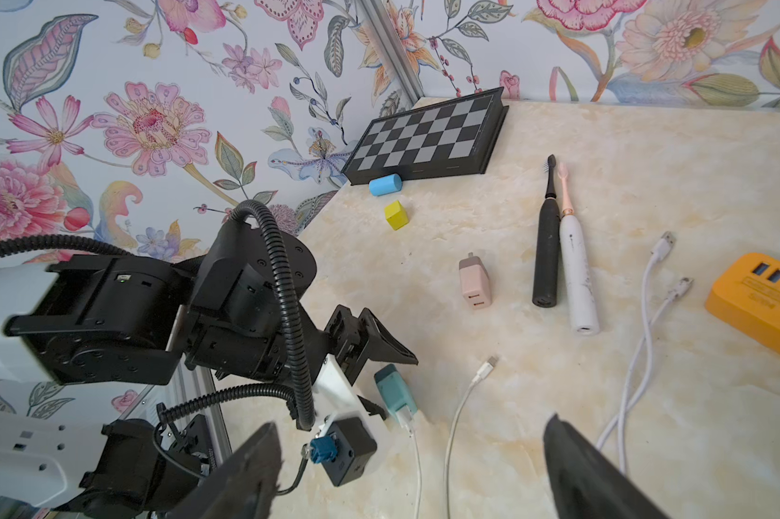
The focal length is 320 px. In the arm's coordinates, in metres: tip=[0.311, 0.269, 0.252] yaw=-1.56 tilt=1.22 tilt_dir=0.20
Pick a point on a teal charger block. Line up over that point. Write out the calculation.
Teal charger block: at (394, 392)
Where the gripper would land: (548, 516)
Error right in the image ≈ -0.124 m
Error up in the image ≈ 0.098 m
Image right, in the arm's axes = (cos(yaw), sin(yaw)) = (cos(-1.56), sin(-1.56)) = (0.011, -1.000)
Image up, in the arm's axes = (-sin(yaw), cos(yaw)) = (1.000, 0.011)
Move = error right * image right + error up * image up = -0.124 * (0.011, -1.000) + 0.098 * (1.000, 0.011) = (0.097, 0.125) m
New position = tip + move = (0.311, 0.269) + (0.097, 0.125) = (0.408, 0.394) m
Length of the move = sqrt(0.097^2 + 0.125^2) = 0.158 m
Lined up before moving (within 0.02 m)? 0.158 >= 0.02, so no
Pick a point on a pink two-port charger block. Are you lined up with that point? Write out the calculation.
Pink two-port charger block: at (476, 287)
Where the gripper would land: (548, 516)
Error right in the image ≈ -0.021 m
Error up in the image ≈ 0.192 m
Image right, in the arm's axes = (cos(yaw), sin(yaw)) = (cos(-1.56), sin(-1.56)) = (0.011, -1.000)
Image up, in the arm's axes = (-sin(yaw), cos(yaw)) = (1.000, 0.011)
Move = error right * image right + error up * image up = -0.021 * (0.011, -1.000) + 0.192 * (1.000, 0.011) = (0.192, 0.023) m
New position = tip + move = (0.311, 0.269) + (0.192, 0.023) = (0.503, 0.292) m
Length of the move = sqrt(0.192^2 + 0.023^2) = 0.193 m
Lined up (within 0.02 m)? 0.193 >= 0.02, so no
